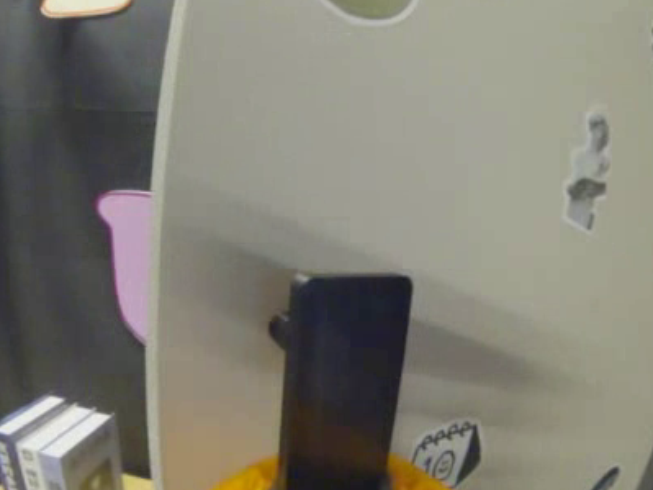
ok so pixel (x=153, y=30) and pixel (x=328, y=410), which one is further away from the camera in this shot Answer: pixel (x=153, y=30)
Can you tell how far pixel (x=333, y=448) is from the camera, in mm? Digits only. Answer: 120
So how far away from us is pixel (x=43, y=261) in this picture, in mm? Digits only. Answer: 849
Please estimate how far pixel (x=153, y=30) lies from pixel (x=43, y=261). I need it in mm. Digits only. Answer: 487
